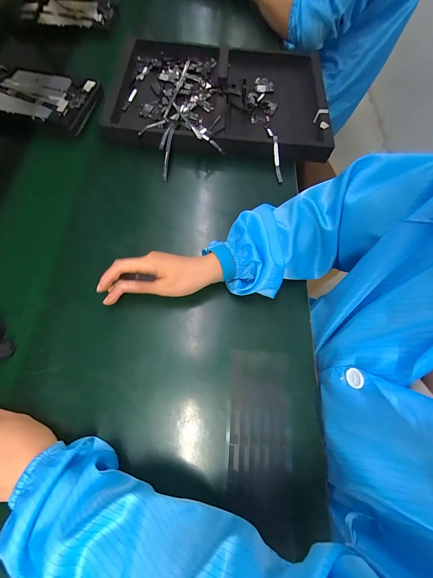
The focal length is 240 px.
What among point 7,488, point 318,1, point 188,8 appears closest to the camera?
point 7,488

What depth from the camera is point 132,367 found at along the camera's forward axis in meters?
0.329

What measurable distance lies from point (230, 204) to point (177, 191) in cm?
10.0

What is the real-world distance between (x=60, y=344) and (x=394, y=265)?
0.409 meters

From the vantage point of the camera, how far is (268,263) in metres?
0.311

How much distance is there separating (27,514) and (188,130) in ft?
1.803

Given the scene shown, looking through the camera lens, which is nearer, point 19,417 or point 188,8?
point 19,417

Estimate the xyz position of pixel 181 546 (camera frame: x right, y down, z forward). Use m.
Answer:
(-0.029, 0.214, 0.197)

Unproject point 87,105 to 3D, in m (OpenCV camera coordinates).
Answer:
(-0.257, -0.366, 0.475)

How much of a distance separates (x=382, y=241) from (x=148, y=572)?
35.2 cm

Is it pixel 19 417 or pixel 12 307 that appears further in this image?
pixel 12 307

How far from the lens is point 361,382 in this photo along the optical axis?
0.240m

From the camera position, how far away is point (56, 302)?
34.0cm

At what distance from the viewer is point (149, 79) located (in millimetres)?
526

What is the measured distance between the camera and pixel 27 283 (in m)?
0.355

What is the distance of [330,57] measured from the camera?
2.079 feet

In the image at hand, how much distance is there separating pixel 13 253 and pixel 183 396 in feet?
1.127

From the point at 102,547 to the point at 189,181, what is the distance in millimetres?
477

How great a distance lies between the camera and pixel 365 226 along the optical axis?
0.872ft

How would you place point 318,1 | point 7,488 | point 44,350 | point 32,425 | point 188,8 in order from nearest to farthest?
point 7,488, point 32,425, point 44,350, point 318,1, point 188,8

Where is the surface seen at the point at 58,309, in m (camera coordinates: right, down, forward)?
(-0.224, 0.029, 0.337)

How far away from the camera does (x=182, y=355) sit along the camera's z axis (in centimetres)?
35.0

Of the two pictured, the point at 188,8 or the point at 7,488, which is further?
the point at 188,8
